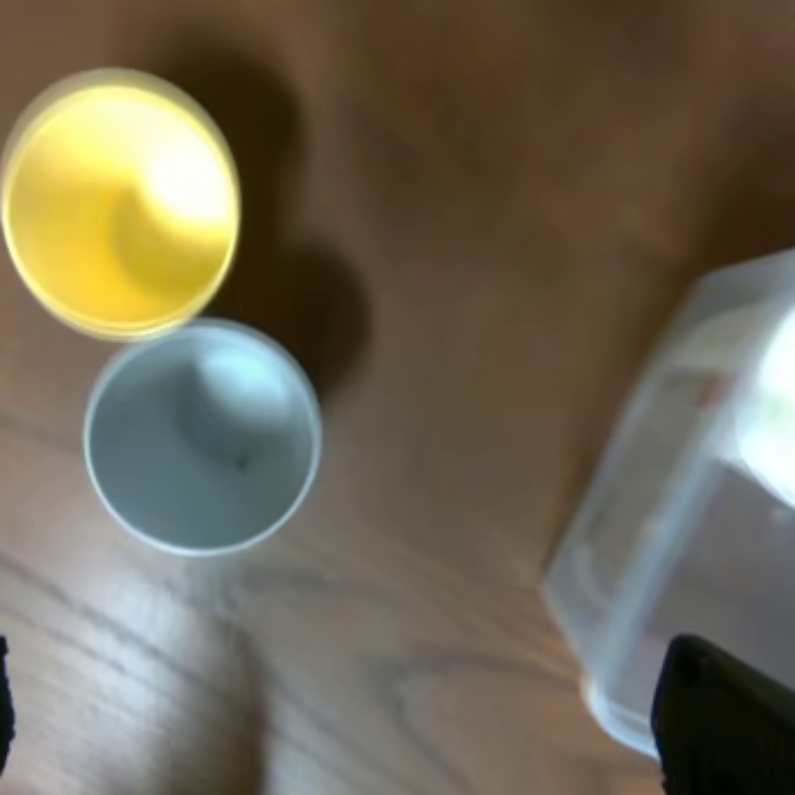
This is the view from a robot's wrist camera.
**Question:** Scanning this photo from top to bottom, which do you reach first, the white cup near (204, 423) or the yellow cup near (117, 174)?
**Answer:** the yellow cup

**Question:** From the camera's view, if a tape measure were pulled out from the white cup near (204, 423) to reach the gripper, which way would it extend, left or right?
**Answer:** right

